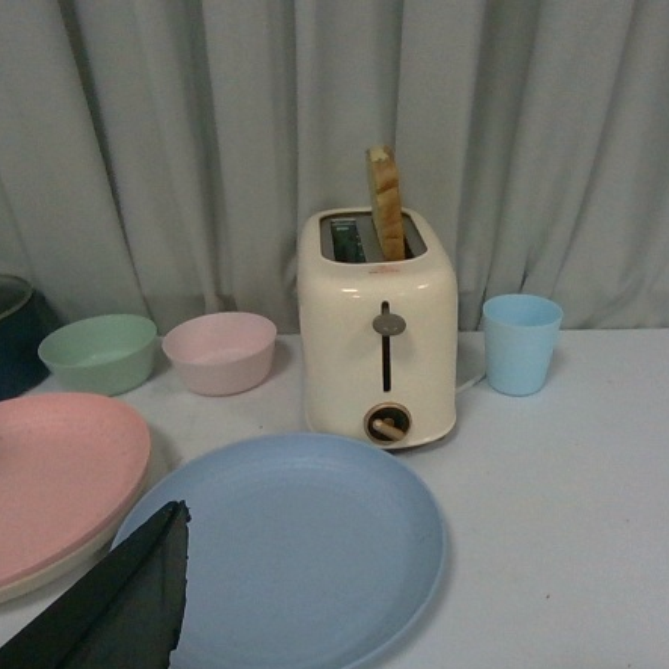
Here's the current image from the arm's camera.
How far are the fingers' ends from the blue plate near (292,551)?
346 millimeters.
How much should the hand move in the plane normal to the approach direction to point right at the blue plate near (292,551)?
57 millimeters left, 254 millimeters down.
